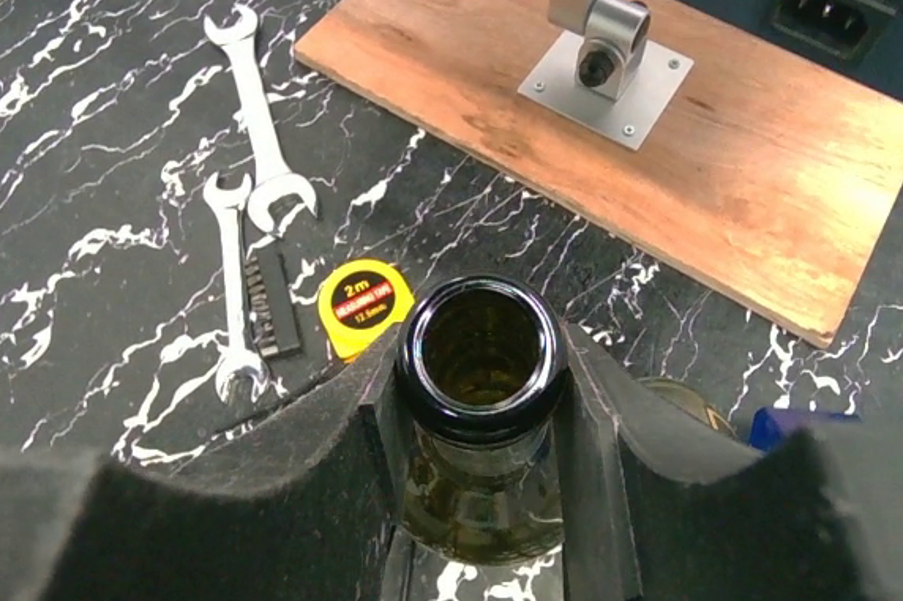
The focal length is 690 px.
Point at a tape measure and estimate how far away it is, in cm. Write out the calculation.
Location: (365, 300)
Endpoints: (325, 328), (397, 272)
Size in the image = √((397 - 325)² + (328 - 272)²) = 91 px
Actual size ≈ 5.6 cm
Depth = focal length · actual size / size in the image = 690 · 5.6 / 91 = 42.5 cm
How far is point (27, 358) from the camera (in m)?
0.426
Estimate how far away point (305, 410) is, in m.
0.094
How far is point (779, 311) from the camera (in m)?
0.431
